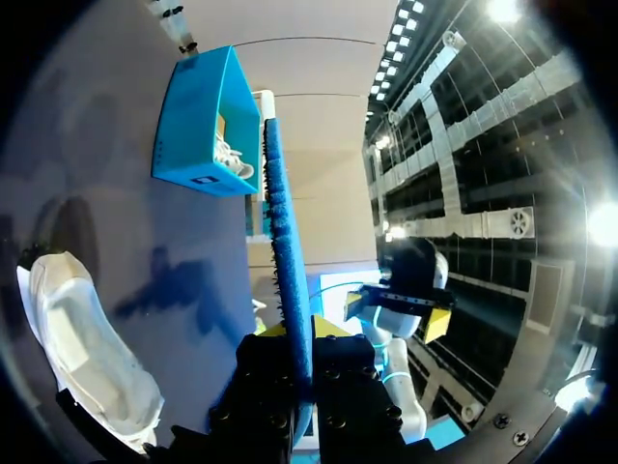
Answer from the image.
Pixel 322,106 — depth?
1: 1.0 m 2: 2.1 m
2: 2.1 m
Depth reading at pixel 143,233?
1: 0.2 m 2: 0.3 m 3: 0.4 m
2: 0.3 m
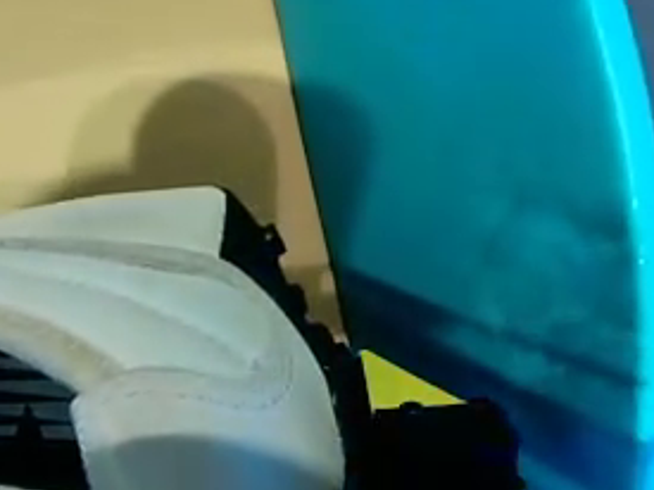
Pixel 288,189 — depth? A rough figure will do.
0.2 m
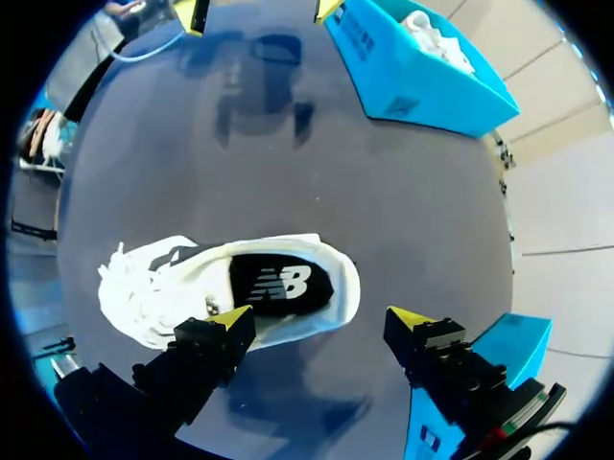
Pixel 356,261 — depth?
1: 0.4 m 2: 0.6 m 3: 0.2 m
3: 0.2 m
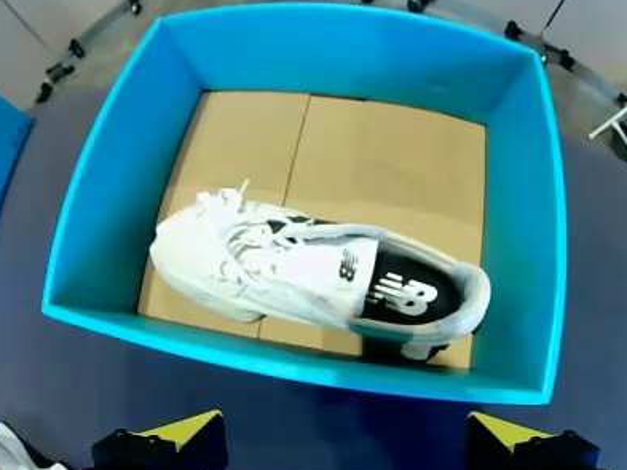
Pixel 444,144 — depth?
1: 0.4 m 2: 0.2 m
1: 0.4 m
